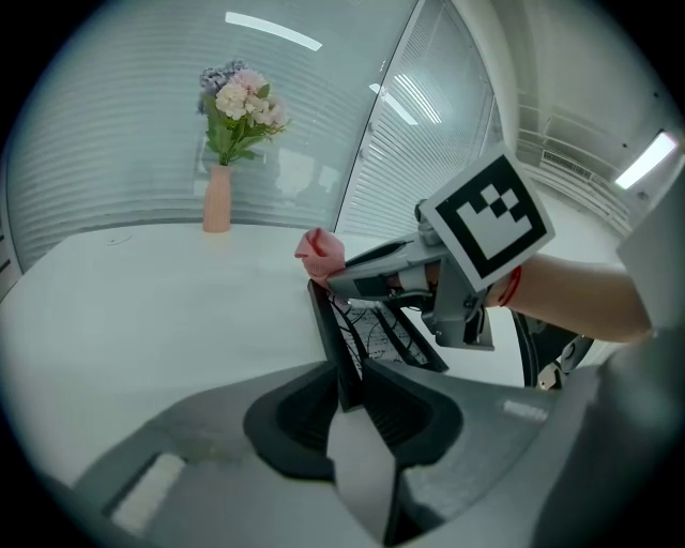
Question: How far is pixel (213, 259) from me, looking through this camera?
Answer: 7.5 in

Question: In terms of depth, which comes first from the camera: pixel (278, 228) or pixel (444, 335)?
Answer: pixel (444, 335)

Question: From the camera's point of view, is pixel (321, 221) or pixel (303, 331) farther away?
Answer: pixel (321, 221)

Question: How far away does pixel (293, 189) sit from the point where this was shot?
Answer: 15.7 in

